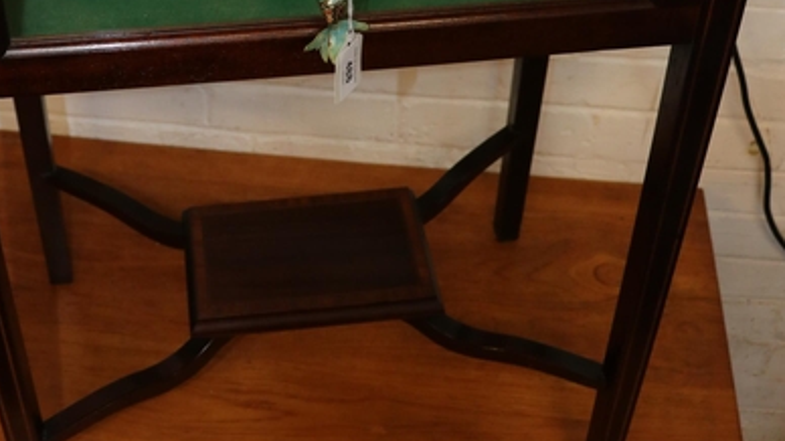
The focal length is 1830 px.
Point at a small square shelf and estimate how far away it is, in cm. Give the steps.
Pixel: (308, 263)
Endpoints: (189, 272), (427, 253)
Size in pixels = √((427 - 189)² + (272 - 253)²) = 239 px
Physical size ≈ 21.4 cm
Depth = focal length × physical size / size in pixels = 1830 × 21.4 / 239 = 163.9 cm
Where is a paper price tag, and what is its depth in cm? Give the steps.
Pixel: (349, 65)
Endpoints: (338, 102), (357, 33)
Size in pixels = √((357 - 338)² + (102 - 33)²) = 72 px
Physical size ≈ 4.9 cm
Depth = focal length × physical size / size in pixels = 1830 × 4.9 / 72 = 124.5 cm
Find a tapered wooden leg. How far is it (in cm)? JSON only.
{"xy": [676, 168], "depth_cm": 136.5}
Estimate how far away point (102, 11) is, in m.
1.276
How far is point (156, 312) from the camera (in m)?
1.802
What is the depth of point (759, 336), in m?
2.079
